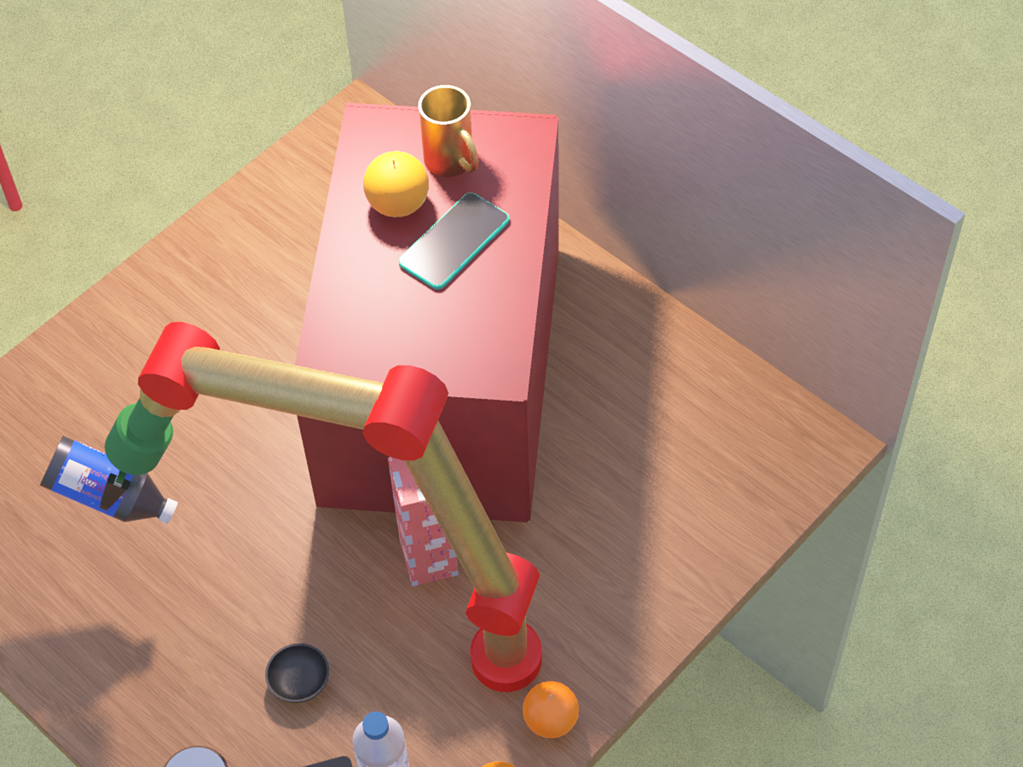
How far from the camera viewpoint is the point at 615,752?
128.38 inches

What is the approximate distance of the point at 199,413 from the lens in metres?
2.63

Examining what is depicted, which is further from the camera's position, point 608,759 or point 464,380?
point 608,759

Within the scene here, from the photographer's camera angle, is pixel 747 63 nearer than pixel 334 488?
No

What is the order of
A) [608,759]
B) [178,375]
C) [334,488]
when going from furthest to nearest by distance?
[608,759] → [334,488] → [178,375]

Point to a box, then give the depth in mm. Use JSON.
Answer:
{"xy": [419, 530], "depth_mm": 2358}

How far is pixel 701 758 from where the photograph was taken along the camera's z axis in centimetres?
325.1

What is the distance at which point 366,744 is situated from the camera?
2219 mm

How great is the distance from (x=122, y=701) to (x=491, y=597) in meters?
0.52

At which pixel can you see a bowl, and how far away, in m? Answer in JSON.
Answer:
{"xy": [297, 672], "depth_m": 2.402}

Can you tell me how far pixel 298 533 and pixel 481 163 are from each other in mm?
547

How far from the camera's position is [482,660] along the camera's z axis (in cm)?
237.3

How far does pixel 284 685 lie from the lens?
2393mm

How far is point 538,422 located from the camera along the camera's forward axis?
2552mm

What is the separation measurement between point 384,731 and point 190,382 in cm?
46.6

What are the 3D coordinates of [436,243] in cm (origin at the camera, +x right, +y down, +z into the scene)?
(-9.6, -17.8, 240.7)

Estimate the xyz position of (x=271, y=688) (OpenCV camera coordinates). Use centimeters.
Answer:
(-30.0, 38.1, 236.9)

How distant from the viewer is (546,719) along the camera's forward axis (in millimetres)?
2304

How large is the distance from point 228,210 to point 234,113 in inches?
52.11
